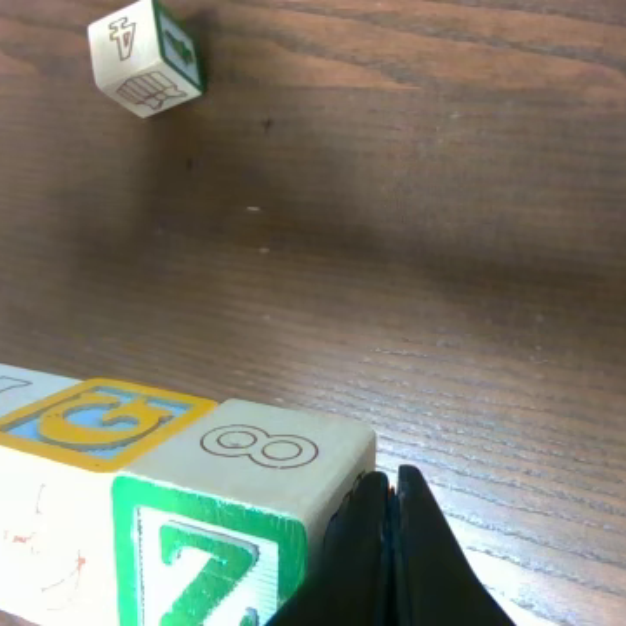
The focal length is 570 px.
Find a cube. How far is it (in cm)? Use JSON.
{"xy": [143, 49], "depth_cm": 21.0}
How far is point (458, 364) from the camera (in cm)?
19.5
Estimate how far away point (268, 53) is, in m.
0.231
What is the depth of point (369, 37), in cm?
21.9
